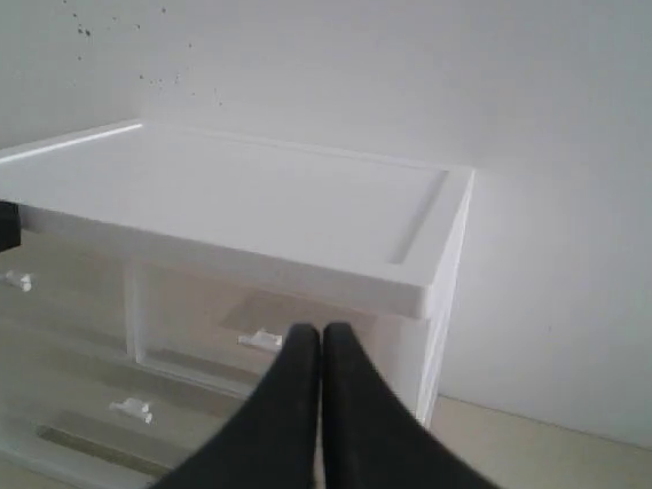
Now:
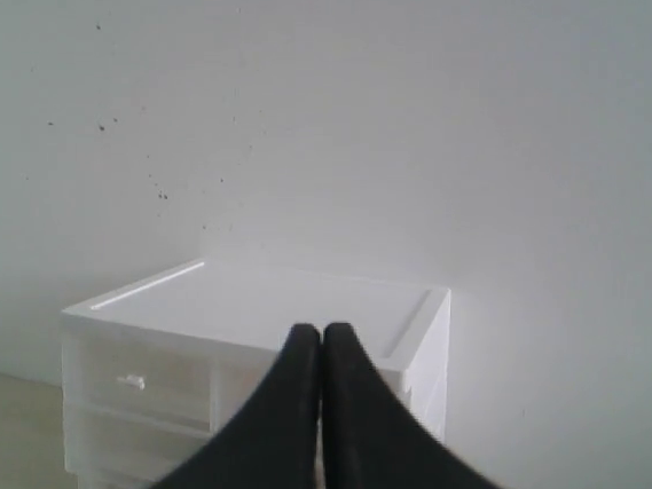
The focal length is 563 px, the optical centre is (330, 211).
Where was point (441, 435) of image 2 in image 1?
[441, 357]
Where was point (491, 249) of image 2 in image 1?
[535, 121]
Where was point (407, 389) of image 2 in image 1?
[428, 314]
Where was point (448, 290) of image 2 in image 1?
[470, 173]
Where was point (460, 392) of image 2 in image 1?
[468, 306]
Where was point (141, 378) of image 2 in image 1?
[26, 276]
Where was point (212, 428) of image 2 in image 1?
[130, 350]
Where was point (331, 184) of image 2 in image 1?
[319, 21]
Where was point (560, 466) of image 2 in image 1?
[586, 400]
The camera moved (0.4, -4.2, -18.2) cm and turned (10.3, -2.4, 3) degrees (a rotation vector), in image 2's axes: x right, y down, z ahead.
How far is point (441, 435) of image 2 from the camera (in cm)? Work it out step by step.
Same point in image 1: (441, 357)
Lens distortion: small
Corrected for the turn = (441, 357) rotated by (-10.3, 2.4, -3) degrees = (485, 466)
Shift in x = 485 − 441 = 44 px
Pixels from centre = 485 − 330 = 155 px
Depth = (focal length × move right − pixels from centre × move ahead) ÷ shift = (563 × 0.4 − 155 × (-18.2)) ÷ 44 = (225.2 − (-2821)) ÷ 44 = 3046.2 ÷ 44 = 69.2 cm
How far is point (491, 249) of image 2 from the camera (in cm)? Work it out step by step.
Same point in image 1: (535, 121)
Lens distortion: small
Corrected for the turn = (535, 121) rotated by (-10.3, 2.4, -3) degrees = (557, 211)
Shift in x = 557 − 491 = 66 px
Pixels from centre = 557 − 330 = 227 px
Depth = (focal length × move right − pixels from centre × move ahead) ÷ shift = (563 × 0.4 − 227 × (-18.2)) ÷ 66 = (225.2 − (-4131.4)) ÷ 66 = 4356.6 ÷ 66 = 66.0 cm
